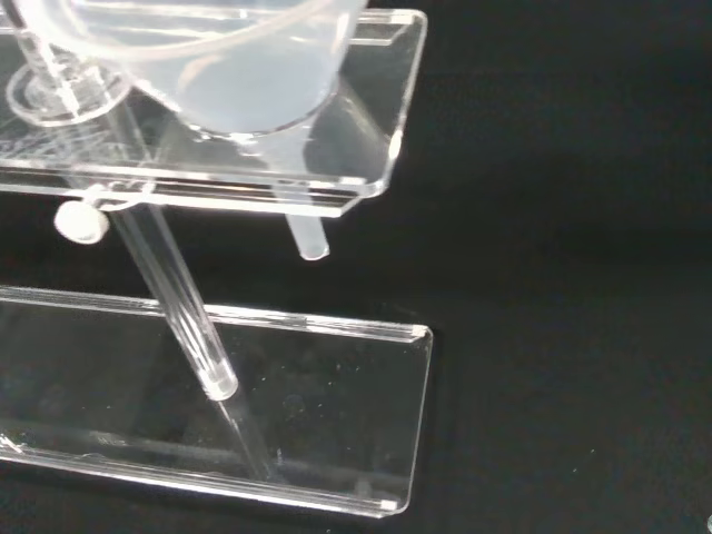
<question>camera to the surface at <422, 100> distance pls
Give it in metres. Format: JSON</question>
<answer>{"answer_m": 0.481}</answer>
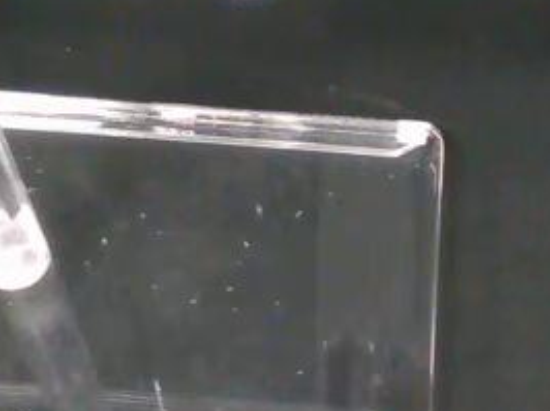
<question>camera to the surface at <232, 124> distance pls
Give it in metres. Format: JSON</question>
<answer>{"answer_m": 0.326}</answer>
